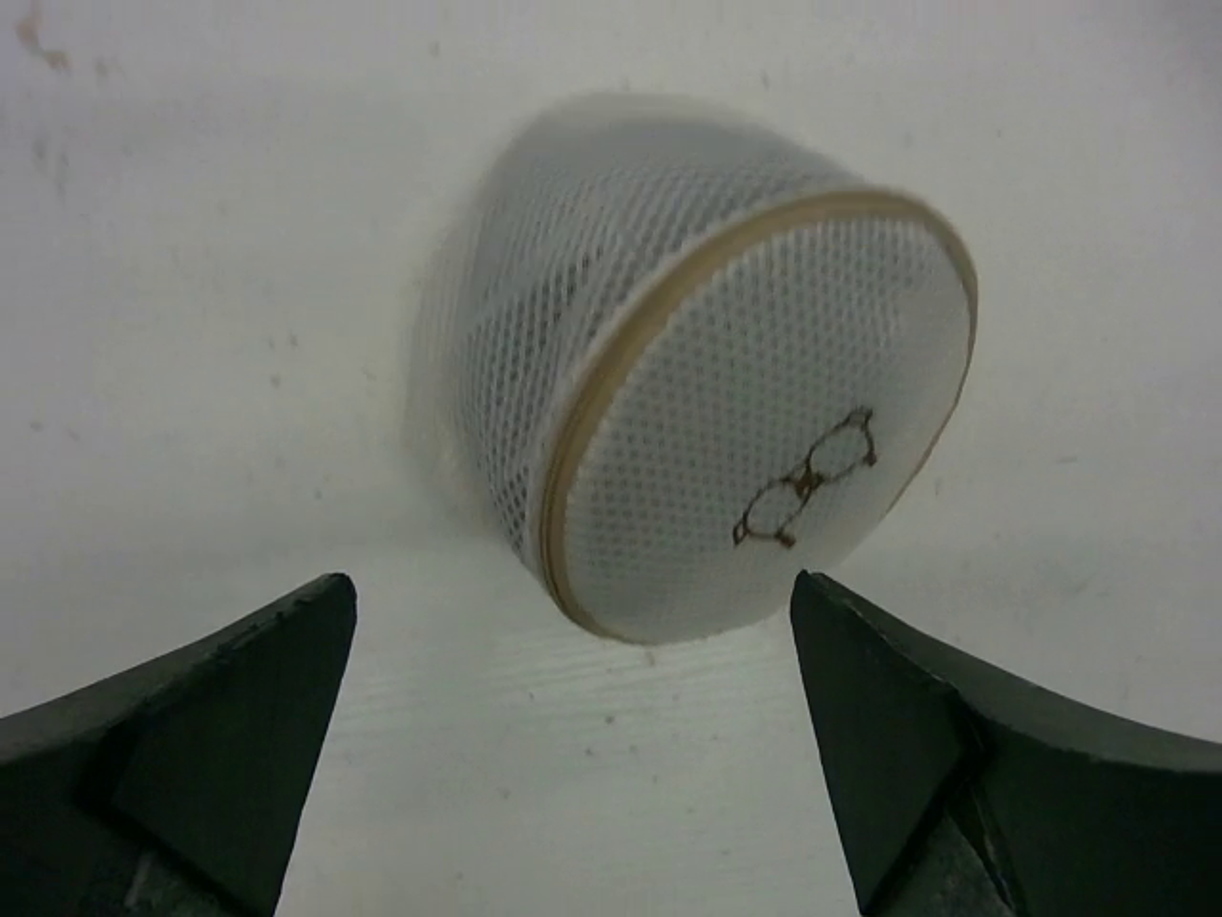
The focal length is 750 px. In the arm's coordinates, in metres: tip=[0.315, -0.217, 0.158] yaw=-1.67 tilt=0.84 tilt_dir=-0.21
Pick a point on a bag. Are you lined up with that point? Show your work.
Bag: pixel (726, 402)
Where the gripper would land, going straight down: (565, 554)
Error right in the image ≈ 0.041 m
Error up in the image ≈ 0.040 m
Image right, in the arm's axes = (cos(yaw), sin(yaw)) = (cos(-1.67), sin(-1.67)) = (-0.099, -0.995)
Image up, in the arm's axes = (-sin(yaw), cos(yaw)) = (0.995, -0.099)
Move = error right * image right + error up * image up = 0.041 * (-0.099, -0.995) + 0.040 * (0.995, -0.099) = (0.036, -0.045) m
Target = tip + move = (0.315, -0.217) + (0.036, -0.045) = (0.351, -0.262) m
Distance to move = sqrt(0.036^2 + (-0.045)^2) = 0.058 m
Lined up (within 0.02 m)? 0.058 >= 0.02, so no
